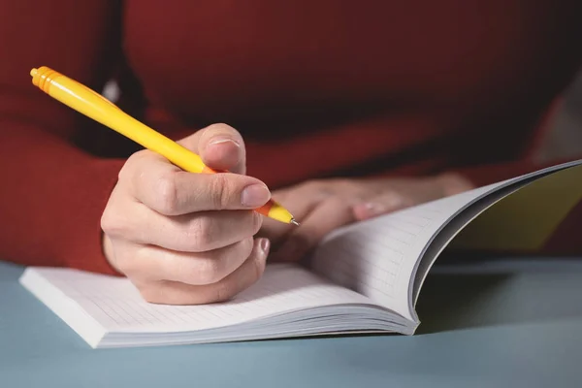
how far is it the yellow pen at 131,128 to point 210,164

Straight line: 44 millimeters.

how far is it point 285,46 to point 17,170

Straight line: 187 millimeters.

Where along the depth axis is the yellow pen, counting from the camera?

Depth: 465 millimeters.

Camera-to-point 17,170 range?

I'd say 586 millimeters.

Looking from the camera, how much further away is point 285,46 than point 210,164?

It's 222 millimeters farther away.

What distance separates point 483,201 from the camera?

Its depth is about 469 millimeters.

